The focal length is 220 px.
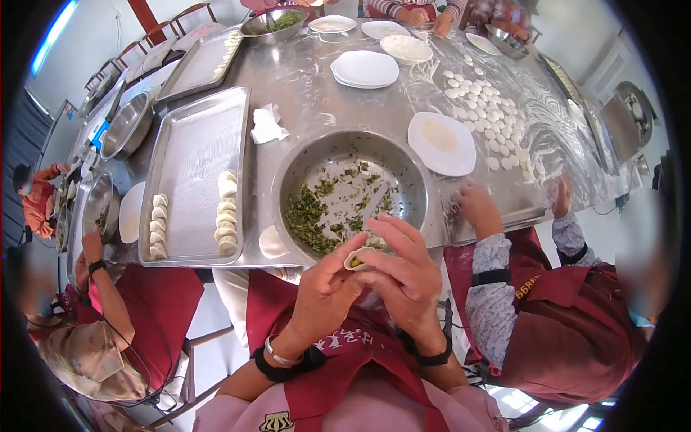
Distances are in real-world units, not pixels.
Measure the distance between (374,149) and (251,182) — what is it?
0.306 metres

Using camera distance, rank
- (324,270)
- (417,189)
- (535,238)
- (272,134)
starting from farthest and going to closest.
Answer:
(535,238)
(272,134)
(417,189)
(324,270)

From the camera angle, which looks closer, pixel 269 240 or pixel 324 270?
pixel 324 270

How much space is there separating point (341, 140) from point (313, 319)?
354mm

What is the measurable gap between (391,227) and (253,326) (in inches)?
17.05

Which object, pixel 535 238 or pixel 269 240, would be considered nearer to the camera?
pixel 269 240

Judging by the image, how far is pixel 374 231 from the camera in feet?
0.764

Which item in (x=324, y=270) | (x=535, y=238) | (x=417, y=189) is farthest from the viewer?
(x=535, y=238)

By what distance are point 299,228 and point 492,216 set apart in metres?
0.363

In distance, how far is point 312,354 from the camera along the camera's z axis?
0.270m

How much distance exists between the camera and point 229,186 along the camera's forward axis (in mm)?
461

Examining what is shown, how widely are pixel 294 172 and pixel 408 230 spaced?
263 millimetres

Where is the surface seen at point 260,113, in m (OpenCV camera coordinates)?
(-0.195, -0.230, 0.484)

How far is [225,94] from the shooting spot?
52.6 cm

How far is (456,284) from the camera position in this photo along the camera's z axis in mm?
513

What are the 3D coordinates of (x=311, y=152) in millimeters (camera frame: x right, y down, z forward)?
(-56, -110, 436)

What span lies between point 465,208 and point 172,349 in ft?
3.046

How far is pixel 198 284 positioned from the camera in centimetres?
70.4

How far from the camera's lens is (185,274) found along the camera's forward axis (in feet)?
2.120

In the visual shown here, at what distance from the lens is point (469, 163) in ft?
1.549

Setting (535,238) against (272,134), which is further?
(535,238)

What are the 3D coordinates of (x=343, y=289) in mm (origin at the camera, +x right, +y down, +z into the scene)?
(4, 92, 237)

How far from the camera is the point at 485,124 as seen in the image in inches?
21.02
